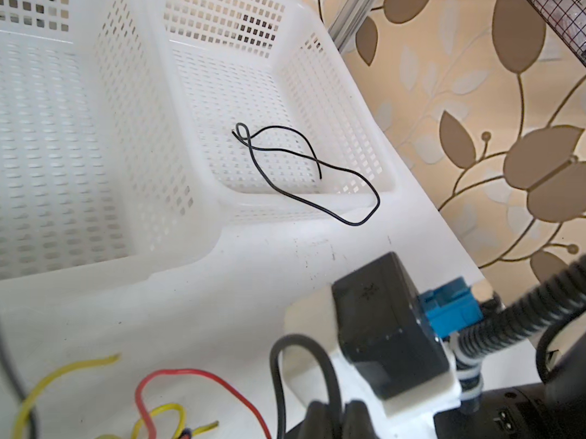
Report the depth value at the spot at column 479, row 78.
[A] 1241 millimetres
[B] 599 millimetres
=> [B] 599 millimetres
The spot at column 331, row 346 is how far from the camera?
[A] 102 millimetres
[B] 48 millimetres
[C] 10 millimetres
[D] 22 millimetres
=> [A] 102 millimetres
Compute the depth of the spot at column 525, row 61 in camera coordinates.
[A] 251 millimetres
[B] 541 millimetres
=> [B] 541 millimetres
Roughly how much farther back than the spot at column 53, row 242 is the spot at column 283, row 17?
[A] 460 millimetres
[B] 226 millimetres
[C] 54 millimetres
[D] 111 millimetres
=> [B] 226 millimetres
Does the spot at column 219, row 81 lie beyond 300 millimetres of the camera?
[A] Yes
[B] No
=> [A] Yes
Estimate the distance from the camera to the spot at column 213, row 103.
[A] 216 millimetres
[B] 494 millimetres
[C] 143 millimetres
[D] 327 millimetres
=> [B] 494 millimetres
